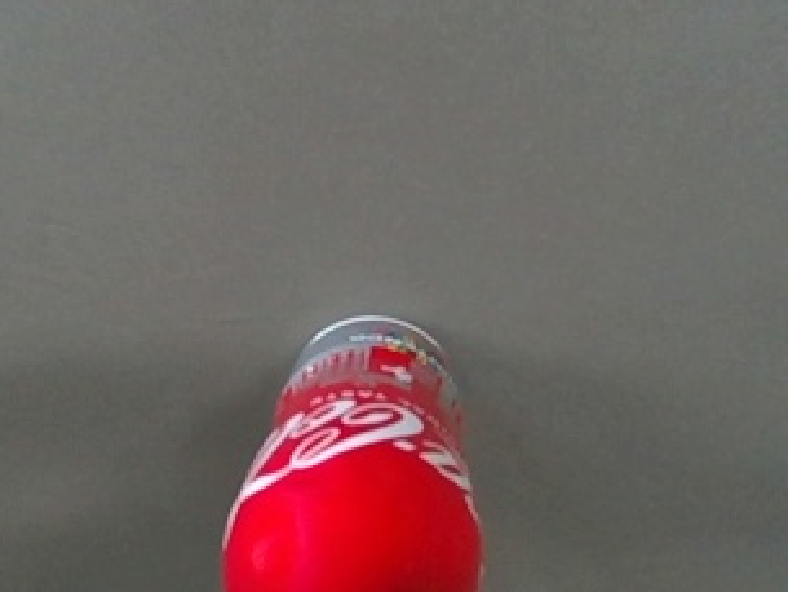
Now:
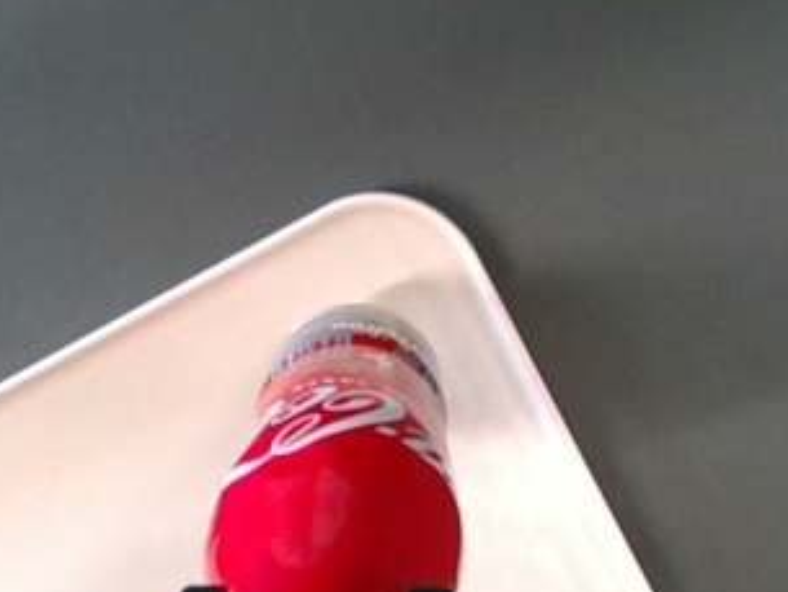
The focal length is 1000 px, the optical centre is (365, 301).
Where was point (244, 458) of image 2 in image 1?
moved
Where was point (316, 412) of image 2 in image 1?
moved
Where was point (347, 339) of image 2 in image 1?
moved
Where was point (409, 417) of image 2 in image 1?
moved
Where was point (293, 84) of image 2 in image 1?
out of view
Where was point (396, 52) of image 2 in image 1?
out of view
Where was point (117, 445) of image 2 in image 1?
out of view
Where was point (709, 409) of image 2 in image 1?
out of view
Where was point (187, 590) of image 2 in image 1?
on the gripper
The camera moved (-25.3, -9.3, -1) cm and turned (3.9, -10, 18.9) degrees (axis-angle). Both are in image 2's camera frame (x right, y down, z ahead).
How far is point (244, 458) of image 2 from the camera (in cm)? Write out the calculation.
Same point in image 1: it moved, so can't triangulate
Depth by eye ≈ 18.1 cm
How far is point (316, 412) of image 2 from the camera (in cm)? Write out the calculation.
Same point in image 1: it moved, so can't triangulate
Depth by eye ≈ 18.3 cm
